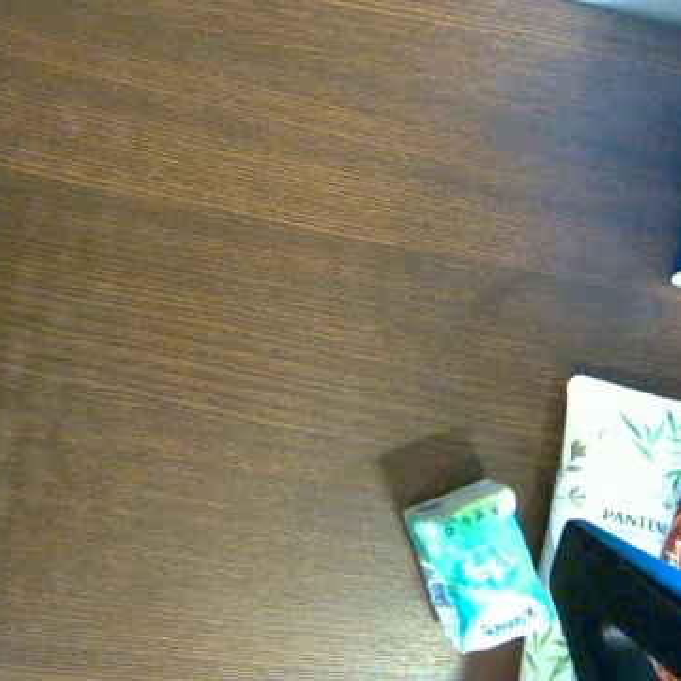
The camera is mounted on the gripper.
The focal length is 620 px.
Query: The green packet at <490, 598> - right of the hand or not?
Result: yes
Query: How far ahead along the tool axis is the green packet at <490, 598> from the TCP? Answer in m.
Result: 0.142
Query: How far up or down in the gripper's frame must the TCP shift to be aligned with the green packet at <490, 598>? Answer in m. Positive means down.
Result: 0.171
